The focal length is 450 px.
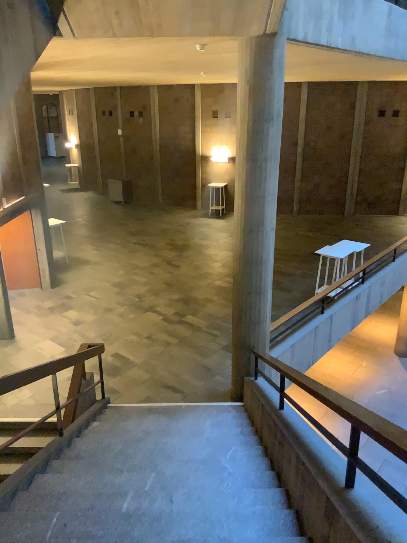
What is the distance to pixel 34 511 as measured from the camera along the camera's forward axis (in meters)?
2.91

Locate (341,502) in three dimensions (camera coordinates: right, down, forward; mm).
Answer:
(627, 1072, 2031)

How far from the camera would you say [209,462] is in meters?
3.83

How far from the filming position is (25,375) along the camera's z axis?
3.49 m

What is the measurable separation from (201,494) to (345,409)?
155 cm

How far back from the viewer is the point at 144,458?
3.96 meters

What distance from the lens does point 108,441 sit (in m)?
4.49

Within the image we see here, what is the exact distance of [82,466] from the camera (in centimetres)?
376

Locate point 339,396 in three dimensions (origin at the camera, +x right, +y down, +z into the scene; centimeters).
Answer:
(68, 65, 223)

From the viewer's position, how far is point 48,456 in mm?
3893

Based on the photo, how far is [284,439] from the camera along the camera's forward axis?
133 inches

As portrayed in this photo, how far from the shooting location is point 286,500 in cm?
303

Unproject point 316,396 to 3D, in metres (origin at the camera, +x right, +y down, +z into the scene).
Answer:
(0.62, 0.72, 2.47)

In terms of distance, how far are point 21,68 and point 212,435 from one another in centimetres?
397
